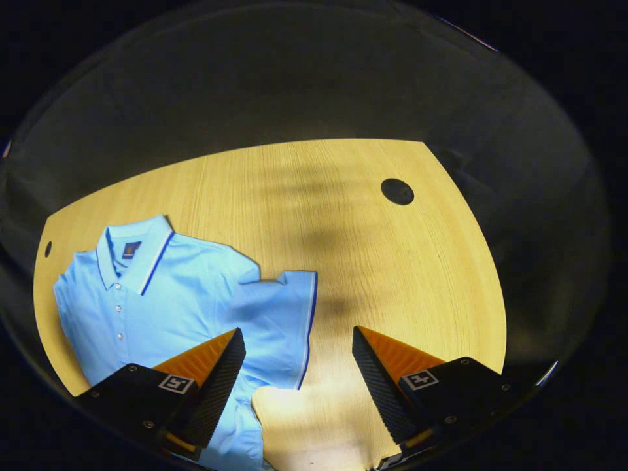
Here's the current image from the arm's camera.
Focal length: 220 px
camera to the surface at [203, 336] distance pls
19.3 cm

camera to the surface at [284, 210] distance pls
27.9 cm

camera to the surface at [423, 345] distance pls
19.7 cm

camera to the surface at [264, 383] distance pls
16.7 cm

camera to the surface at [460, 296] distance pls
23.0 cm

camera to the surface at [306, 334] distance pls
20.1 cm

